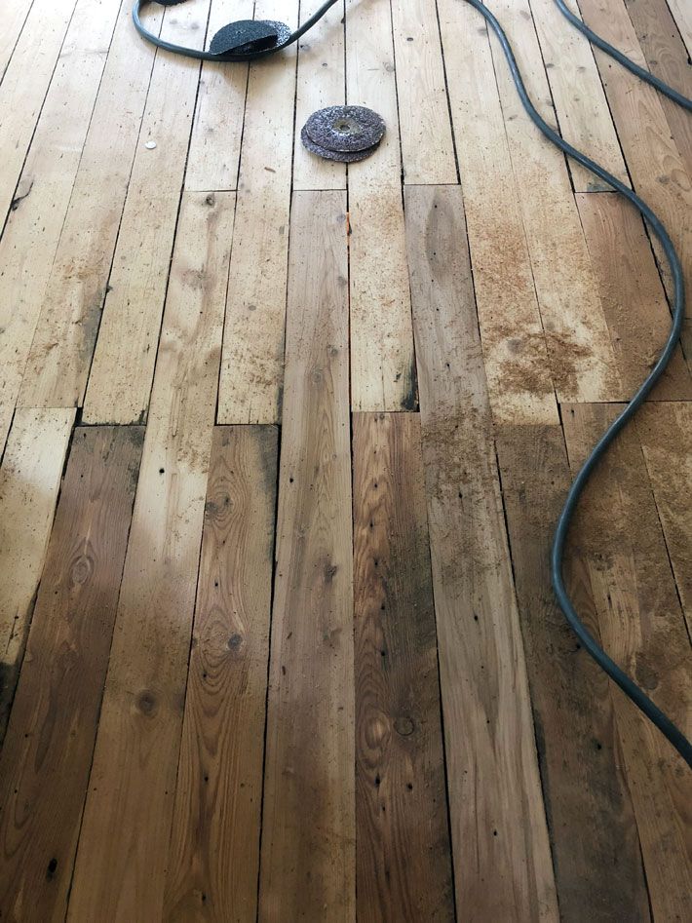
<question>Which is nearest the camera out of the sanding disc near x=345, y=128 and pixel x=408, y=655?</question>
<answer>That would be pixel x=408, y=655.</answer>
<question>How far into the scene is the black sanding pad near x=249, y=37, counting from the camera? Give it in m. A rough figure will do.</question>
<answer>2.87 metres or so.</answer>
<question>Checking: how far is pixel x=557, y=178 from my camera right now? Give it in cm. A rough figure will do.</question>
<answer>Approximately 261 centimetres.</answer>
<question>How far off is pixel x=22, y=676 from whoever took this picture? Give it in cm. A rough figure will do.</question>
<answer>Pixel x=22, y=676 sits about 203 centimetres away.</answer>
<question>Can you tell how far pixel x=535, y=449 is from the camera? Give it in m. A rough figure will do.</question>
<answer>Estimated at 2.22 metres.</answer>
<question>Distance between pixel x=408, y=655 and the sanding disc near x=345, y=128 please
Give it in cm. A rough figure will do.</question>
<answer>About 125 centimetres.</answer>
